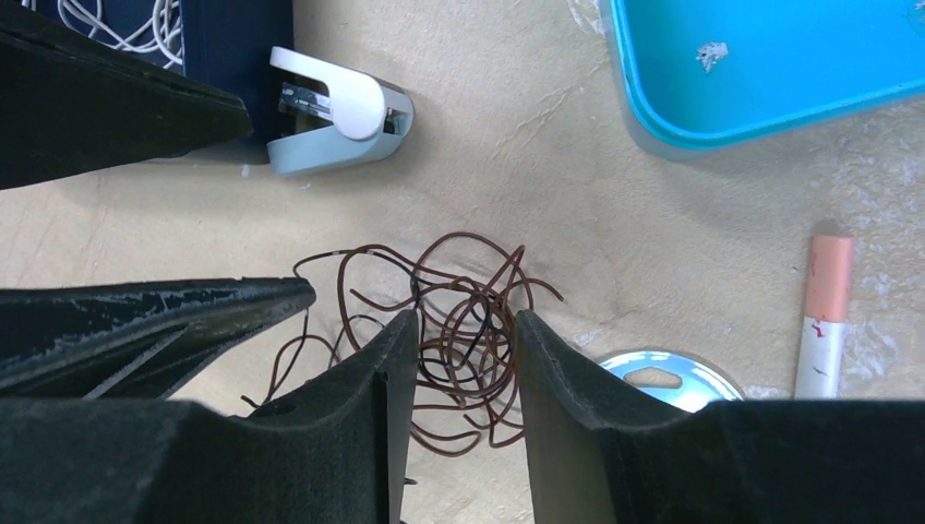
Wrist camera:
Q: From the TCP, which is closer: the blue tray seen at column 824, row 59 or the marker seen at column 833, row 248?
A: The marker.
